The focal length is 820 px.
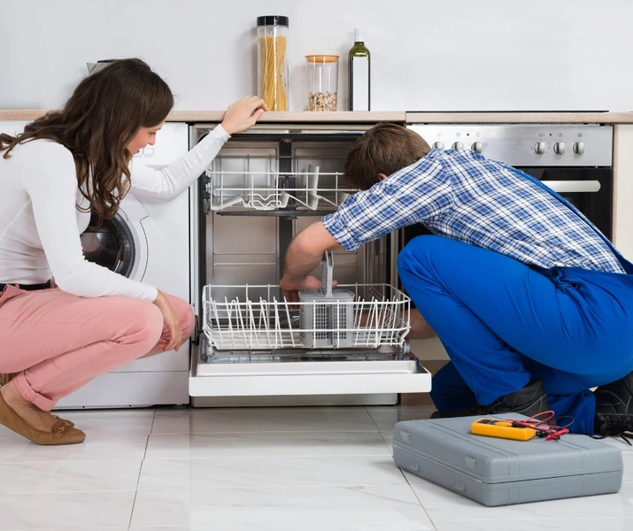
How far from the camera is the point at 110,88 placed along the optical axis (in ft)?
7.29

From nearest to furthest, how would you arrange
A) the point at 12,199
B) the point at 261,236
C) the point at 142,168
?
the point at 12,199 → the point at 142,168 → the point at 261,236

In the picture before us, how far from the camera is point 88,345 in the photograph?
2.30 m

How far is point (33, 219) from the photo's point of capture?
2.24 m

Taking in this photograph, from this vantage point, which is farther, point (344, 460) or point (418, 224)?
point (418, 224)

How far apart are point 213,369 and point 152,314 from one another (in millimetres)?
230

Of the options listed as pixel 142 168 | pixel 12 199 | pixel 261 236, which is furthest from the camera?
pixel 261 236

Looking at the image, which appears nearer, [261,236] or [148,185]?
[148,185]

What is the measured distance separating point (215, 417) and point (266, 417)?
0.17m

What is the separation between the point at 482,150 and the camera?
2.83 meters

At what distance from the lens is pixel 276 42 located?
10.6ft

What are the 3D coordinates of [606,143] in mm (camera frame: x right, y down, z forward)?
(1016, -426, 2881)

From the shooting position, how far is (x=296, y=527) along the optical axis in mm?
1762

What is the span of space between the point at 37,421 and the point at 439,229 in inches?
51.0

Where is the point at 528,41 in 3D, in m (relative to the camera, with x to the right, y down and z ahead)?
(0.91, -0.96, 3.51)

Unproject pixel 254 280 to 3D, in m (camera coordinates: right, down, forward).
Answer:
(-0.24, 0.06, 3.20)

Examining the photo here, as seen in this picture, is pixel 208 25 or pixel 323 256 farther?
pixel 208 25

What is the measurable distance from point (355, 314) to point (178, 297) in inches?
22.7

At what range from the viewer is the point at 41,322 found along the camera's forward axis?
2.24 meters

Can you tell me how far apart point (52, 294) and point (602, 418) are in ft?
5.35

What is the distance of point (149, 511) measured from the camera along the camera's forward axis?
1.85m

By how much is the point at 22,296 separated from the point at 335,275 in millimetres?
1284

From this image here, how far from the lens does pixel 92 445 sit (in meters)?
2.39
